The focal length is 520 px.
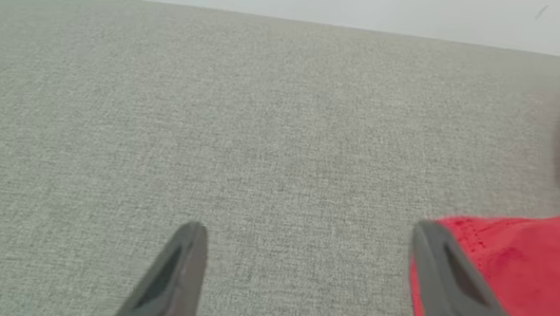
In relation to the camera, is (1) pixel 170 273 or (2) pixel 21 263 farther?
(2) pixel 21 263

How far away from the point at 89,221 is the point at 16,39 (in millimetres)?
225

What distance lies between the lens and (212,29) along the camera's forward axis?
42.9 centimetres

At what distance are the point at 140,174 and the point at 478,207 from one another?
0.168 meters

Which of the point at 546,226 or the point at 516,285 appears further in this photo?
the point at 546,226

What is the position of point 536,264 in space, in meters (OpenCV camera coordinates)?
(0.113, 0.046, 0.214)

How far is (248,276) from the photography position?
208 mm

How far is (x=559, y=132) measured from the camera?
31.6 centimetres

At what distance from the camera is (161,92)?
32.2 centimetres

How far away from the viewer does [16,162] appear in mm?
258

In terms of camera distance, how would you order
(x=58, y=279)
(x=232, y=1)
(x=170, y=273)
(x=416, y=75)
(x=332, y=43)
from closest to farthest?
(x=170, y=273), (x=58, y=279), (x=416, y=75), (x=332, y=43), (x=232, y=1)

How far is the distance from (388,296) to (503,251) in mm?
56

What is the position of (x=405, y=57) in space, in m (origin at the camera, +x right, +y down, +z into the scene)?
(0.099, -0.078, 0.407)

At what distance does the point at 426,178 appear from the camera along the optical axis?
0.265m

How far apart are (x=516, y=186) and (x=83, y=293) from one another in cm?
21.6

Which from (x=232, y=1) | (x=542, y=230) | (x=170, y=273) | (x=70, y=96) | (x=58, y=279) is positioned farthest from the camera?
(x=232, y=1)

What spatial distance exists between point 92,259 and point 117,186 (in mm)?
46

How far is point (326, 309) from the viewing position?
0.197 metres

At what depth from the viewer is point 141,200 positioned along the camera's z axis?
24.0 centimetres

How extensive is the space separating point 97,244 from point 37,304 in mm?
35

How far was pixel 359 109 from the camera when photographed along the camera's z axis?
31.8cm

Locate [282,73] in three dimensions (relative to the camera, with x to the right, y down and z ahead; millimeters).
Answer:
(2, -57, 357)

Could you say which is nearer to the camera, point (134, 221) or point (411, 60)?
point (134, 221)
